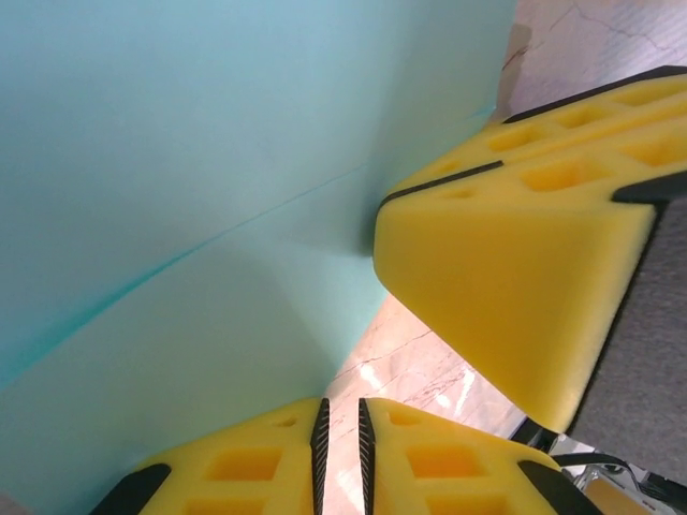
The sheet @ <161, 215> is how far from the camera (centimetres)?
5.0 centimetres

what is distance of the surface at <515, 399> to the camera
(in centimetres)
6.1 centimetres

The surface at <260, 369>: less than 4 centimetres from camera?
no

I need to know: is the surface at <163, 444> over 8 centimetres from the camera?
no

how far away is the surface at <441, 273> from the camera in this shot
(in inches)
2.6 inches

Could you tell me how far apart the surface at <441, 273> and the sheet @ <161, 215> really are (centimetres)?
4.1 centimetres

